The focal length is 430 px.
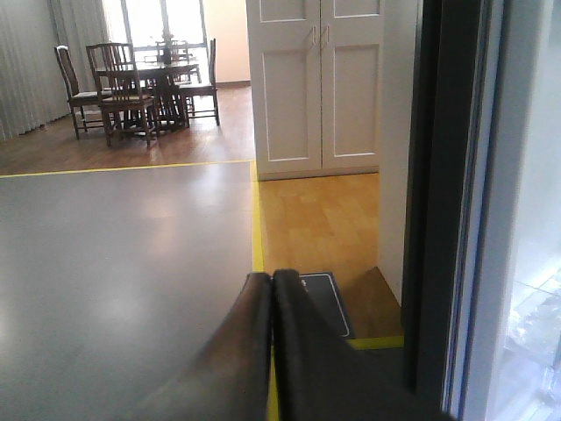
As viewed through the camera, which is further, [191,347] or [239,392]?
[191,347]

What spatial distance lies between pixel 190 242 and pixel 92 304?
54.6 cm

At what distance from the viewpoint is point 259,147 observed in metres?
2.763

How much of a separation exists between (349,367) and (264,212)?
7.570 ft

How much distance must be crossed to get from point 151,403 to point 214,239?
81.14 inches

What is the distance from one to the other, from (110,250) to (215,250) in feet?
1.735

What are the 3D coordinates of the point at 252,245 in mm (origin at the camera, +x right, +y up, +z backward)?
(-82, -233, -2025)

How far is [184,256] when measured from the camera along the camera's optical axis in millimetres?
1980

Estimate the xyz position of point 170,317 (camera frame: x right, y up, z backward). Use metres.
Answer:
(-0.364, -0.446, -1.595)

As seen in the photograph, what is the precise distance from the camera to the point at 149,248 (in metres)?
2.079

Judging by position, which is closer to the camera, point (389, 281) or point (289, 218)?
point (389, 281)

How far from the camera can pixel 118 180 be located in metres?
3.086

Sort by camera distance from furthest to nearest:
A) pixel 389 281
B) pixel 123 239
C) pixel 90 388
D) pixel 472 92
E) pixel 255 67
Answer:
pixel 255 67 → pixel 123 239 → pixel 389 281 → pixel 90 388 → pixel 472 92

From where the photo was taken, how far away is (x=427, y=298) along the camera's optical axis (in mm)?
480

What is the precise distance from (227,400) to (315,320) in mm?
28

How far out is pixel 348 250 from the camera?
1942mm

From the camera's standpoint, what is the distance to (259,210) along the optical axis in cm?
240.1

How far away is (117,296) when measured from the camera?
1.736 meters

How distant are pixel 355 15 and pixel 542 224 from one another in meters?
2.199

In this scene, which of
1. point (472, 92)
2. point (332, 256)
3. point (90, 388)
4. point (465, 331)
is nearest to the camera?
point (472, 92)

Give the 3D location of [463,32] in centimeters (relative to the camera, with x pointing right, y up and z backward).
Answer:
(17.0, 14.4, -37.9)

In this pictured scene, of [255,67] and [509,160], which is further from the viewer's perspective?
[255,67]

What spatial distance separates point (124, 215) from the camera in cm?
248.5
